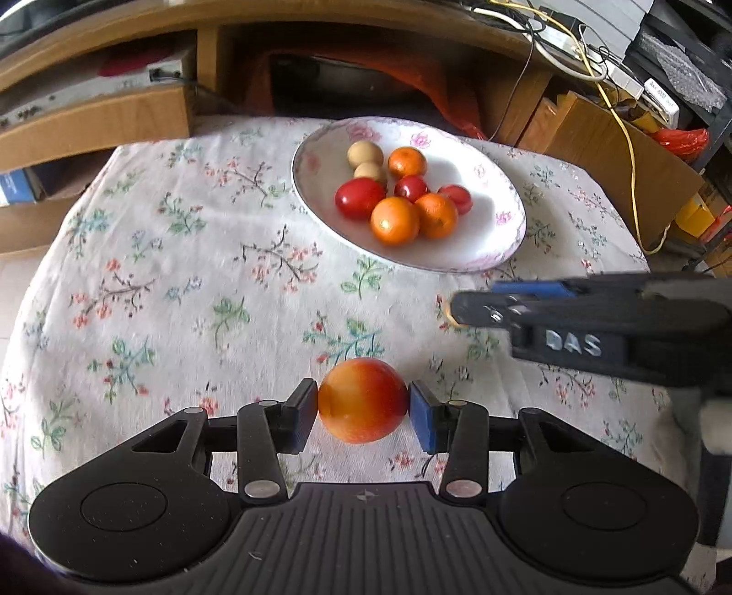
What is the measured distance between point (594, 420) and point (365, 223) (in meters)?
0.23

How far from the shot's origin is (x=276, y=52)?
0.30 metres

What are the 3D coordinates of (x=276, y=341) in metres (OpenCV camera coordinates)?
(-0.051, 0.019, 0.191)

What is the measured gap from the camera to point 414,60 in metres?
0.34

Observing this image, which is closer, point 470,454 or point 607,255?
point 470,454

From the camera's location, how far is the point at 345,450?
168 mm

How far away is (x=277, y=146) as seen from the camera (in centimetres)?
28.7

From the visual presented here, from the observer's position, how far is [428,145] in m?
0.29

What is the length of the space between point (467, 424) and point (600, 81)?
486mm

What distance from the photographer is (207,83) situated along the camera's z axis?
269mm

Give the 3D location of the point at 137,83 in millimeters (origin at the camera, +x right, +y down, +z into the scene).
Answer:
(-233, -230, 233)

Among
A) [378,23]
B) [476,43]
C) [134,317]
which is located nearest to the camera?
[134,317]

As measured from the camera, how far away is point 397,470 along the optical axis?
168mm

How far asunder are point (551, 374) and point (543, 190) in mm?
223

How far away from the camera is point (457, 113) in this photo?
41.7 centimetres

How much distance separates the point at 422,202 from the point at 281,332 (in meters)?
0.13

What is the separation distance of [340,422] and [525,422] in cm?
7.5

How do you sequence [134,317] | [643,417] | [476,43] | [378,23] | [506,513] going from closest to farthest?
[506,513] < [134,317] < [643,417] < [378,23] < [476,43]

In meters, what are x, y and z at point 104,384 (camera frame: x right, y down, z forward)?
(-0.147, 0.043, 0.148)

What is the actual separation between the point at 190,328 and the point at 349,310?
0.319 feet

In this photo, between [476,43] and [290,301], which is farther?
[476,43]

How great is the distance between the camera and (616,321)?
90mm
